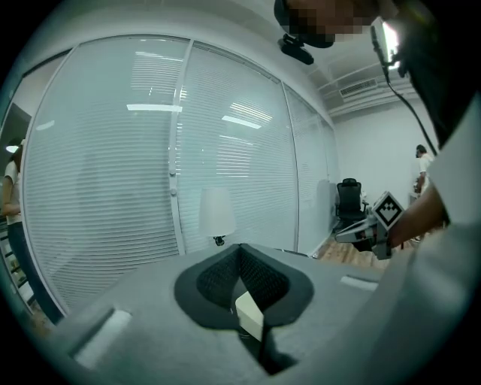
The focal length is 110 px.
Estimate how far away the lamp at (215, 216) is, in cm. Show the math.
True size ≈ 12.8 cm
Edge pixels: (199, 216), (234, 216)
Size in the image = 234 − 199 = 35 px
Distance = focal length × true size ÷ size in the image = 110 × 12.8 ÷ 35 = 40.2 cm
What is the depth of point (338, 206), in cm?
193.3
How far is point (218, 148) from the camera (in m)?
0.64
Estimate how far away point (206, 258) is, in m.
0.08
